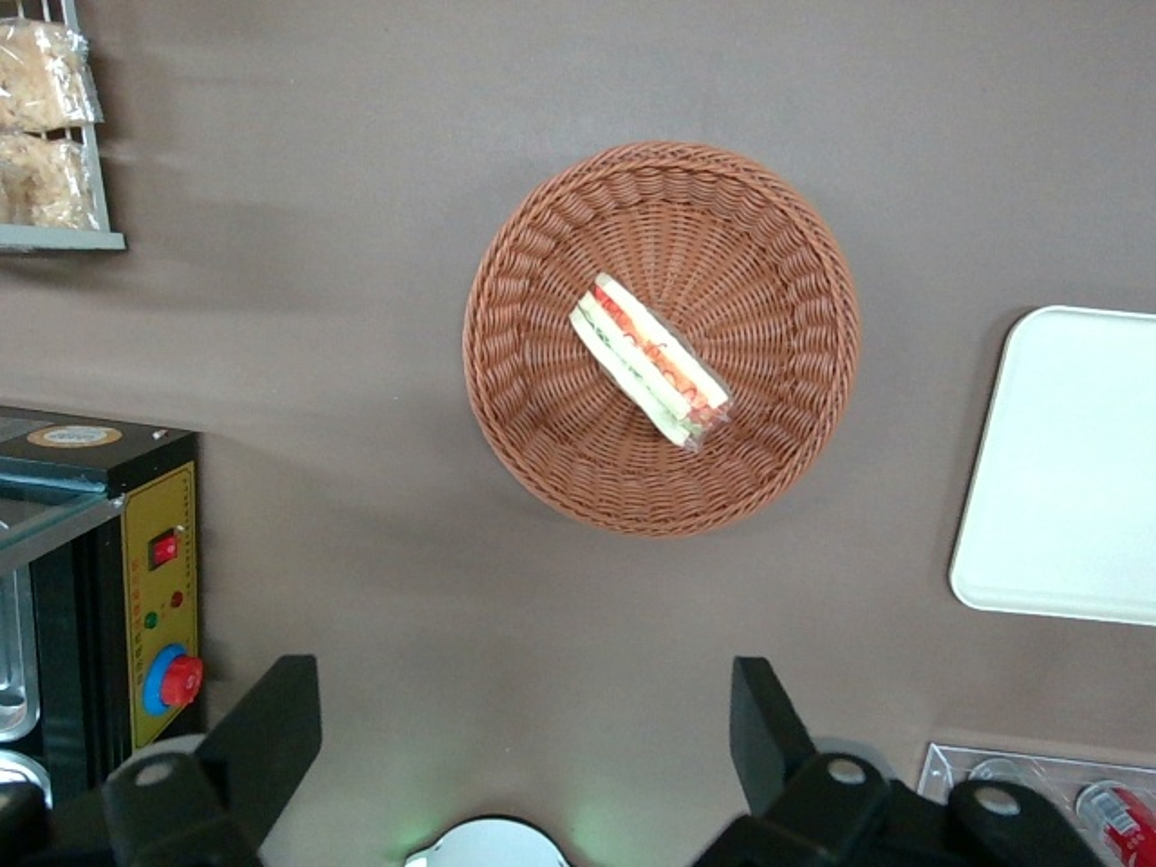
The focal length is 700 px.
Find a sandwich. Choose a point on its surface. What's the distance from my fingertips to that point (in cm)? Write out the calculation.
Where the fingertips would meet: pixel (531, 667), depth ≈ 16.3 cm
Sandwich: pixel (649, 360), depth ≈ 49.0 cm
Forward = object depth - fingertip depth = 49.0 - 16.3 = 32.7 cm
Right of the fingertips ≈ 5.8 cm
Down from the fingertips ≈ -11.0 cm
Total distance = √(forward² + right² + down²) = √(32.7² + 5.8² + (-11.0)²) = 35.0 cm
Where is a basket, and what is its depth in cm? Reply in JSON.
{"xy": [542, 425], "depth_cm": 58.3}
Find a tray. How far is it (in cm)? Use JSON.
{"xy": [1066, 470], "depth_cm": 59.0}
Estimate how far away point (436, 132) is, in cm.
54.0
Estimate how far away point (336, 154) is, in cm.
54.7
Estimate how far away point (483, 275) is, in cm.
51.6
